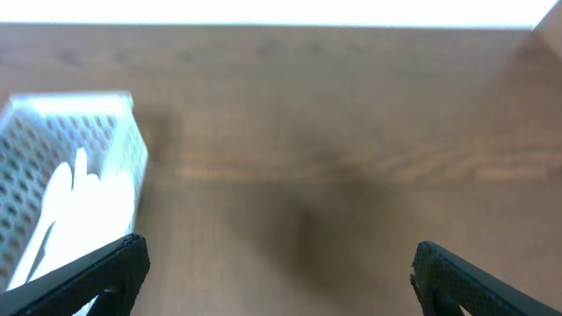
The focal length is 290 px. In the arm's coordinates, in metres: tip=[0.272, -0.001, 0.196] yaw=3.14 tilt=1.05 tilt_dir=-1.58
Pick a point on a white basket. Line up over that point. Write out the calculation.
White basket: pixel (54, 123)
Where the gripper would land: below the image
Offset right in the image ≈ -0.251 m
Offset up in the image ≈ 0.186 m
Image right, in the arm's axes = (cos(yaw), sin(yaw)) = (cos(3.14), sin(3.14)) = (-1.000, 0.002)
Image up, in the arm's axes = (-sin(yaw), cos(yaw)) = (-0.002, -1.000)
Move = offset right × image right + offset up × image up = -0.251 × (-1.000, 0.002) + 0.186 × (-0.002, -1.000) = (0.251, -0.187) m
Goal = tip + move = (0.272, -0.001) + (0.251, -0.187) = (0.523, -0.188) m
Distance to move = √(0.251² + (-0.187)²) = 0.313 m
Already lined up (within 0.02 m)? 0.313 ≥ 0.02, so no
